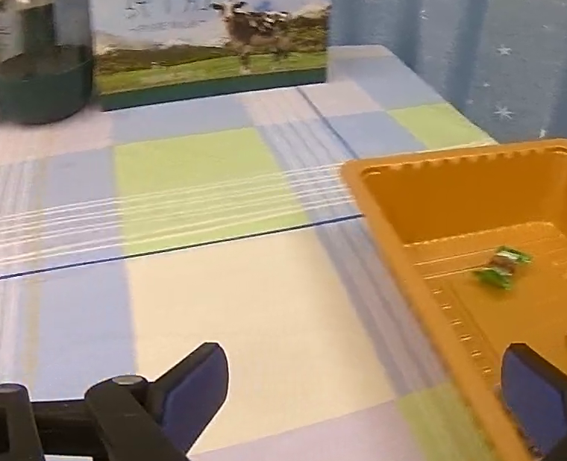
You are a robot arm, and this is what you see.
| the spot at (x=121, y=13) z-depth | 55 cm. |
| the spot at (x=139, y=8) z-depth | 55 cm. |
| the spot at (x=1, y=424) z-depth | 9 cm. |
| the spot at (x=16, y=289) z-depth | 38 cm. |
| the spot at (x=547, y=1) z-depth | 76 cm. |
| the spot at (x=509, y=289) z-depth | 38 cm. |
